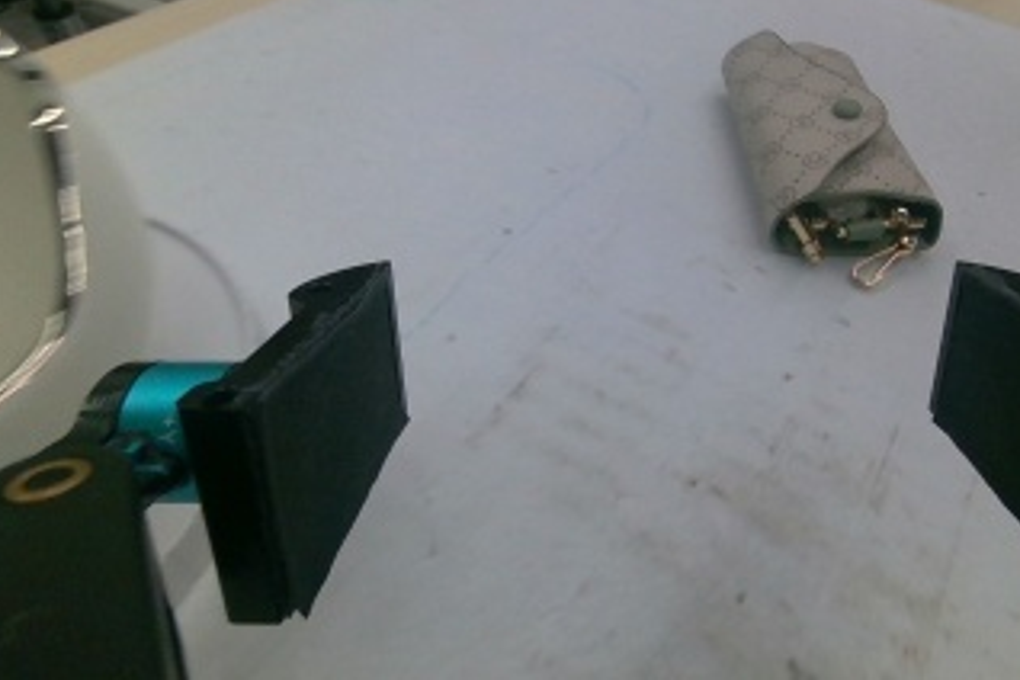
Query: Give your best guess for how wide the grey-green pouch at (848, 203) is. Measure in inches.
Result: 2.0
